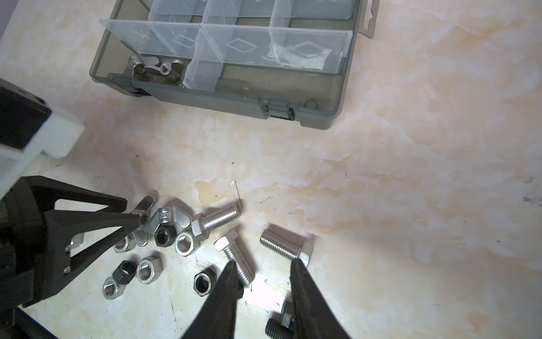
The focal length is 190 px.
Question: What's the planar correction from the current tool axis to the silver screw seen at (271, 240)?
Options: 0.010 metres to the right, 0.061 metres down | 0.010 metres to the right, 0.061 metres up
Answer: 0.010 metres to the right, 0.061 metres down

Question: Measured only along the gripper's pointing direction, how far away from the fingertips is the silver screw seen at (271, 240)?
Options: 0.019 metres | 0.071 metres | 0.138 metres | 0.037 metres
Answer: 0.071 metres

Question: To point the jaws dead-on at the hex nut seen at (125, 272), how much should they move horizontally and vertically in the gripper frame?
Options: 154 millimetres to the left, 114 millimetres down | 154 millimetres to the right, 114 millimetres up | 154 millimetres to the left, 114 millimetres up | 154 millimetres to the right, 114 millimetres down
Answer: 154 millimetres to the left, 114 millimetres down

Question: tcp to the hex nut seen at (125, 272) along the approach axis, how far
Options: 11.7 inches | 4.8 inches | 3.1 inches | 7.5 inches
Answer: 3.1 inches

